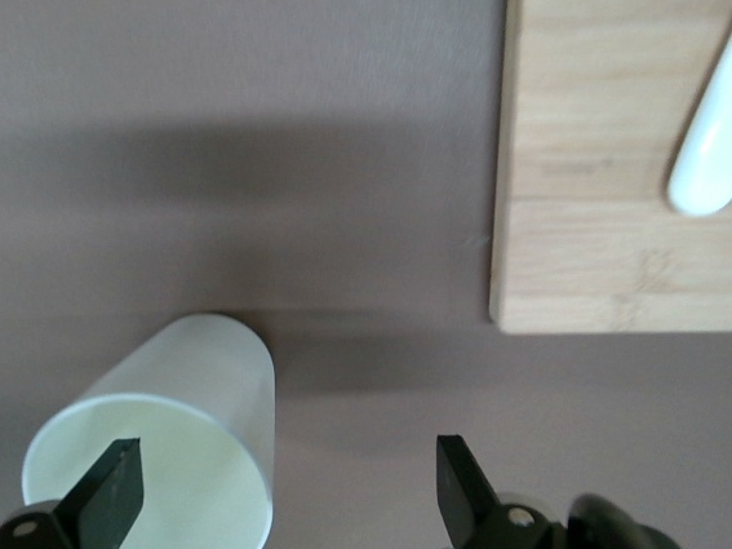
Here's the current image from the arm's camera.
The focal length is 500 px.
to line up with the gripper, the cup should go in the frame to the right.
the on-screen vertical direction for getting the cup to the cutting board near (616, 32) is up
The cup, compared to the cutting board near (616, 32), appears on the left side in the image.
